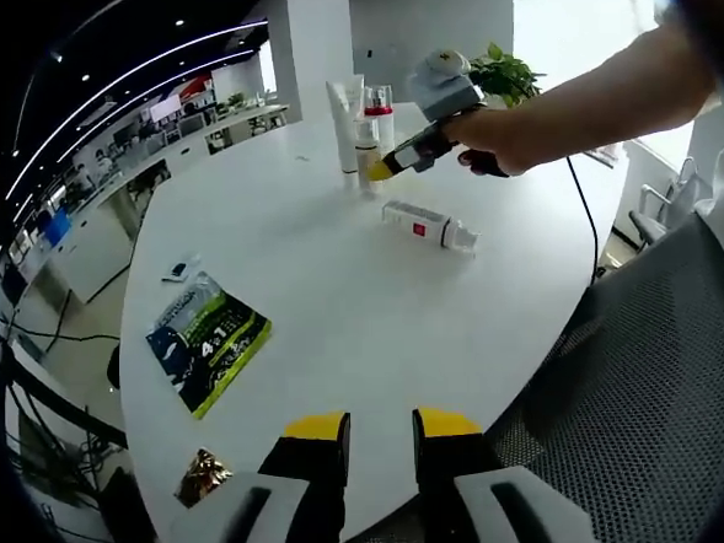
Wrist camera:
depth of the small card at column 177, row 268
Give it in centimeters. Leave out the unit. 31.9
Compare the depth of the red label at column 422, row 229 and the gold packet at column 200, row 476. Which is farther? red label
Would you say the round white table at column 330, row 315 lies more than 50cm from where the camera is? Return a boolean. false
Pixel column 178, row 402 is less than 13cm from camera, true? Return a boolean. false
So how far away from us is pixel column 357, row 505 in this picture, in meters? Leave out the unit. 0.116
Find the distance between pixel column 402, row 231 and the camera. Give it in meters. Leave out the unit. 0.312
